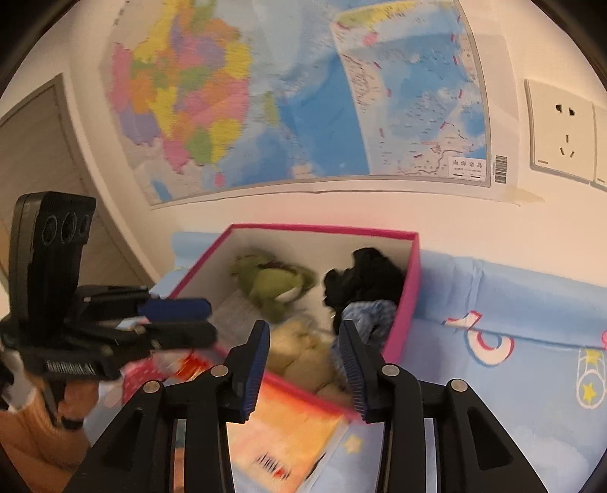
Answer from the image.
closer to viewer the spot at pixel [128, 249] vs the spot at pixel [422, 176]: The spot at pixel [422, 176].
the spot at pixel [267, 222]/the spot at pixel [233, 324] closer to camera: The spot at pixel [233, 324].
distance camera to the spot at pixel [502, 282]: 7 inches.
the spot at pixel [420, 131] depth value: 7 inches.
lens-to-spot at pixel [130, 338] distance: 4 inches.
